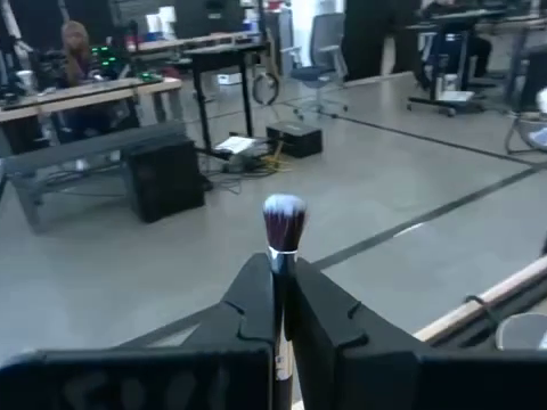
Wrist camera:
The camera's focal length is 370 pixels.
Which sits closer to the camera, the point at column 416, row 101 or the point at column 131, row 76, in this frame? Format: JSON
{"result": "point at column 131, row 76"}

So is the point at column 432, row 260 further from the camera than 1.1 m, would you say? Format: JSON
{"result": true}

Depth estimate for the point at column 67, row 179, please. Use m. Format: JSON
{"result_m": 2.51}

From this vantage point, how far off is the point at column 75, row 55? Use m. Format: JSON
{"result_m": 2.70}

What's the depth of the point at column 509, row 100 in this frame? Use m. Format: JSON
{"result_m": 3.62}

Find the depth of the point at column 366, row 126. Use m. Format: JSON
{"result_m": 3.77}

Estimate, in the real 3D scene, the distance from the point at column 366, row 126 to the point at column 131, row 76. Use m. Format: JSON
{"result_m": 2.26}

